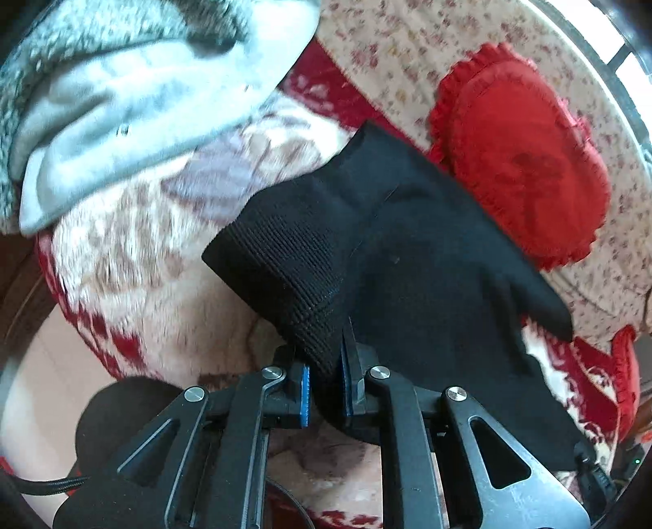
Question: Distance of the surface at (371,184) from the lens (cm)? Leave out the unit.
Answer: 17.5

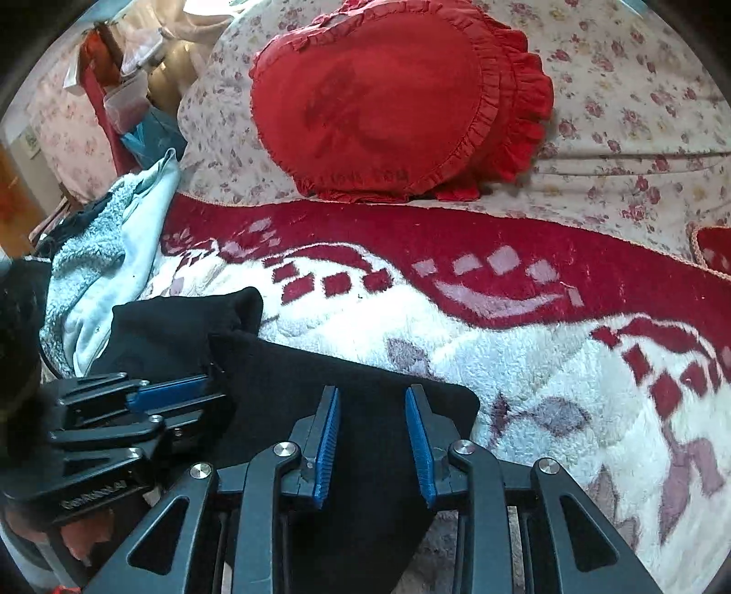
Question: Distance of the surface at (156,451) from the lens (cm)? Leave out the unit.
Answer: 8.9

